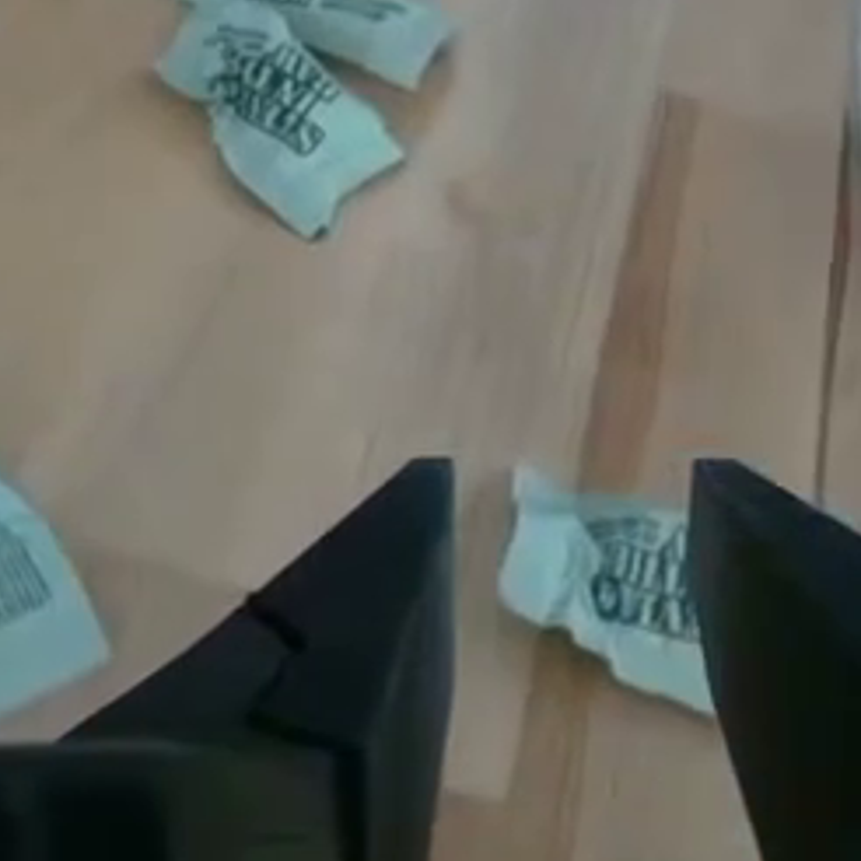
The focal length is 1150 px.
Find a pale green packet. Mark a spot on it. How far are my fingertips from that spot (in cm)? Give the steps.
Where the fingertips would meet: at (600, 519), depth ≈ 10.9 cm
Pale green packet: at (306, 141), depth ≈ 21.6 cm
Forward = object depth - fingertip depth = 21.6 - 10.9 = 10.7 cm
Right of the fingertips ≈ -4.5 cm
Down from the fingertips ≈ -5.3 cm
Distance = sqrt(forward^2 + right^2 + down^2) = sqrt(10.7^2 + (-4.5)^2 + (-5.3)^2) = 12.8 cm
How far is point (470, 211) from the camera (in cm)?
22.4
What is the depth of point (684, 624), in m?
0.182
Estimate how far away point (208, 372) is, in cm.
19.5
